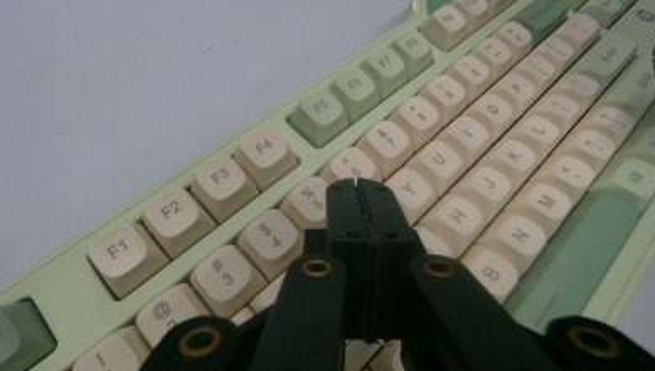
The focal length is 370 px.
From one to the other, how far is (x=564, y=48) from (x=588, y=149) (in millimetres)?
62

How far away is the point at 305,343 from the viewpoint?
52 mm

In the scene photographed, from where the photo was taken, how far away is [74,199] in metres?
0.16

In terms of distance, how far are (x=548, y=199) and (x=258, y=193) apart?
105mm

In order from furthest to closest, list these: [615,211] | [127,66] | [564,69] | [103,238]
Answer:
[127,66]
[564,69]
[615,211]
[103,238]

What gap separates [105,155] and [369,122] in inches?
5.04

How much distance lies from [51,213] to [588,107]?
24.3cm

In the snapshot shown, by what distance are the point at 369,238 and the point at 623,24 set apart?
0.712 feet

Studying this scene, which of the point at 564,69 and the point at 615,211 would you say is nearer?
the point at 615,211

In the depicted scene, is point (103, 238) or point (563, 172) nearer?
point (103, 238)

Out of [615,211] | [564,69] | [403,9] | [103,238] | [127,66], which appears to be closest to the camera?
[103,238]

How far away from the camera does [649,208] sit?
14.1cm

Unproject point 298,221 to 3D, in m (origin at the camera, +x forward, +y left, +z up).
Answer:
(0.121, 0.010, -0.012)

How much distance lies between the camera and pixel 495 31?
0.18 metres

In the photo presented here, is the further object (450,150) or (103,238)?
(450,150)

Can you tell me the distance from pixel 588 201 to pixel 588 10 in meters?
0.12

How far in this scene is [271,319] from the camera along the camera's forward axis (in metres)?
0.06

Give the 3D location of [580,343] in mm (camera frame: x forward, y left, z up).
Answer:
(56, -38, -24)

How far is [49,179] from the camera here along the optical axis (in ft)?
0.54

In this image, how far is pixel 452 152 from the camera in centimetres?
14.2

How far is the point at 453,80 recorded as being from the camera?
0.16m

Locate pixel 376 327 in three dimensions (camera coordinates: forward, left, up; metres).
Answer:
(0.076, -0.010, -0.030)

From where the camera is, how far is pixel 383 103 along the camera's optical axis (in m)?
0.16
